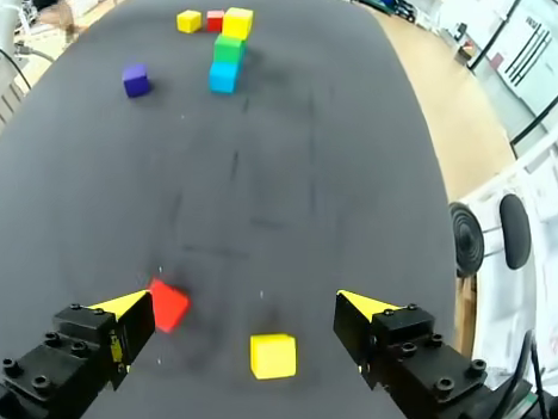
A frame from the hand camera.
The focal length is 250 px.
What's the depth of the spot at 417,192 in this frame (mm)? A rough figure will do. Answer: 292
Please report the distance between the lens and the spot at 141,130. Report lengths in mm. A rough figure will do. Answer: 241
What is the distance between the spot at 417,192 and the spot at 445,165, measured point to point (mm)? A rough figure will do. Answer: 1654
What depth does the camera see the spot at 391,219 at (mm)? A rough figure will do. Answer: 266
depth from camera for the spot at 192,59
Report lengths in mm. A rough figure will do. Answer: 304
